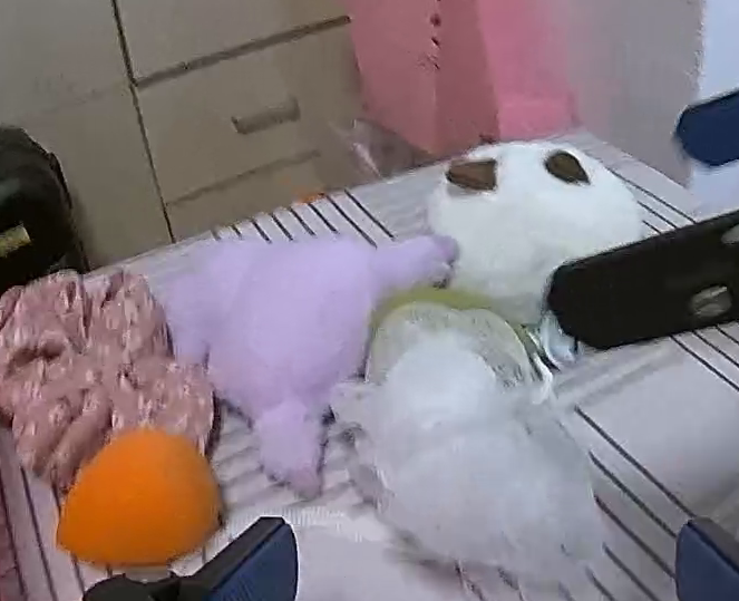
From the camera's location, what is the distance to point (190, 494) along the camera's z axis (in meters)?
0.236

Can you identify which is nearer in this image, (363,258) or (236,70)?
(363,258)

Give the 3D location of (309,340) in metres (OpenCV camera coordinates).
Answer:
(-0.020, 0.013, 0.275)

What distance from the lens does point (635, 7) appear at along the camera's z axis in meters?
0.628

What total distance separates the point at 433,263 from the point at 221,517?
115 mm

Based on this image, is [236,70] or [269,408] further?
[236,70]

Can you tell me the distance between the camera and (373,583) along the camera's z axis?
0.232 meters

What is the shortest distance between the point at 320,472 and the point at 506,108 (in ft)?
1.804

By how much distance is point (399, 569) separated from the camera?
0.774 ft

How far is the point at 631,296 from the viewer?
5.58 inches

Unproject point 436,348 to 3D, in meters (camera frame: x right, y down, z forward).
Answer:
(0.019, 0.013, 0.235)

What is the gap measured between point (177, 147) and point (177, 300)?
2.757 feet

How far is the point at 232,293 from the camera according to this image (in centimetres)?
30.2

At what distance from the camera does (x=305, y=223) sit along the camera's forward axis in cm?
40.3

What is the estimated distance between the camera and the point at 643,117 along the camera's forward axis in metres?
0.673

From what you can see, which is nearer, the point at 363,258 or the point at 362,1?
the point at 363,258

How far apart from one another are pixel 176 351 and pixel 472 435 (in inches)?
5.41
